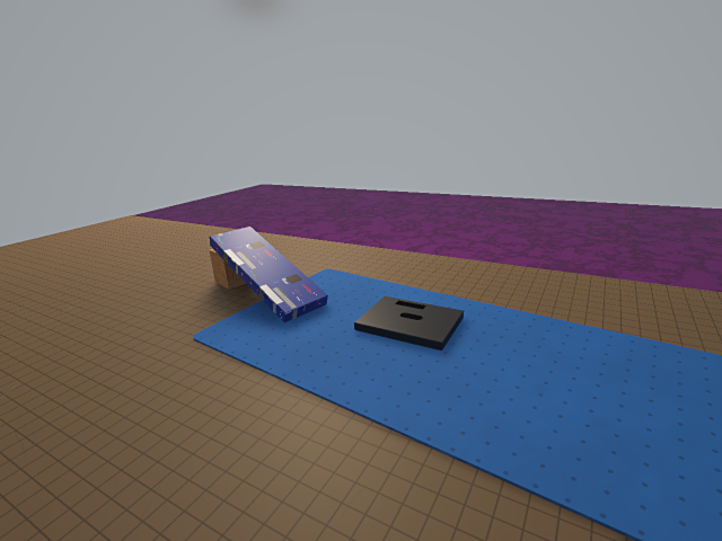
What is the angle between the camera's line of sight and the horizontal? 21 deg.
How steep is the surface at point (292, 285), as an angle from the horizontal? 19 deg.
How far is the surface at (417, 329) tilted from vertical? 90 deg.
